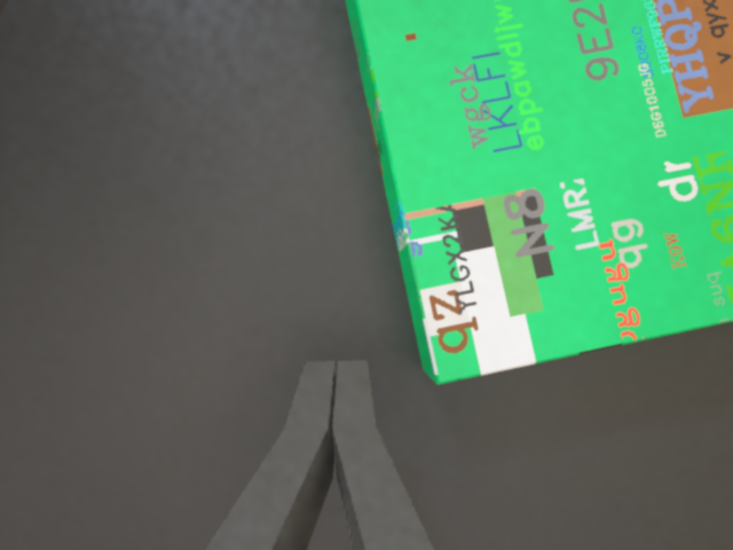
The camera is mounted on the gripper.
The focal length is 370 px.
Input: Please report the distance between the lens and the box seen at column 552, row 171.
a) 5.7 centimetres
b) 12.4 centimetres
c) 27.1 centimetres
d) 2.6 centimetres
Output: b
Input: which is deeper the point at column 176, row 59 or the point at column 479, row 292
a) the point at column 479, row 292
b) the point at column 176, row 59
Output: b
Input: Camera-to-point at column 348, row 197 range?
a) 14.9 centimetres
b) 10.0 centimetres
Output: a
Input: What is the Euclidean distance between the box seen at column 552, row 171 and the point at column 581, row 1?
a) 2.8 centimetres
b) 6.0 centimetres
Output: b
